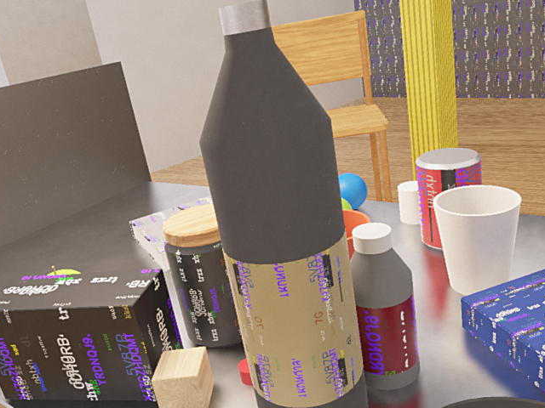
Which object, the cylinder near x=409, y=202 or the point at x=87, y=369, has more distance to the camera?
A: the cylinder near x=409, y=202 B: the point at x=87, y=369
A
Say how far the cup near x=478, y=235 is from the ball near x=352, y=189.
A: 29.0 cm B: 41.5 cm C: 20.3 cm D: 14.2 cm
A
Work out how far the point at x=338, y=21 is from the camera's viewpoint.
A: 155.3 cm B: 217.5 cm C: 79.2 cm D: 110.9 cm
B
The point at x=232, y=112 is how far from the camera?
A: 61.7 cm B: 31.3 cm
B
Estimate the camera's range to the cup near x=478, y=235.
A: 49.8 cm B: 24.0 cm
A
